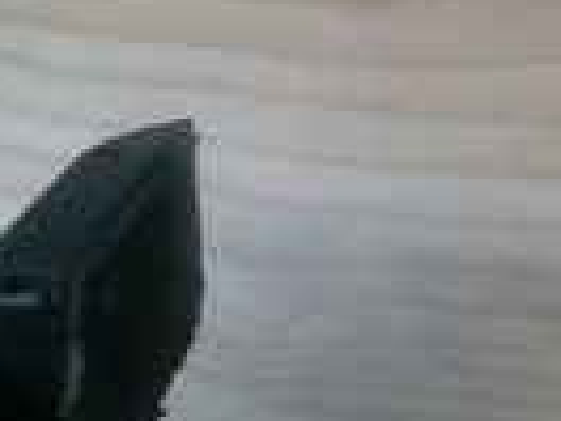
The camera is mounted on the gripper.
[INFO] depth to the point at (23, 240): 78 mm
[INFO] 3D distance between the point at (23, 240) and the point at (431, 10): 98 mm
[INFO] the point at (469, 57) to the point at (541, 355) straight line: 53 mm
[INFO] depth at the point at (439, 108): 144 mm
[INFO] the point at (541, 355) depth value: 119 mm
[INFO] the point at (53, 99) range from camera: 162 mm
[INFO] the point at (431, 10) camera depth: 156 mm
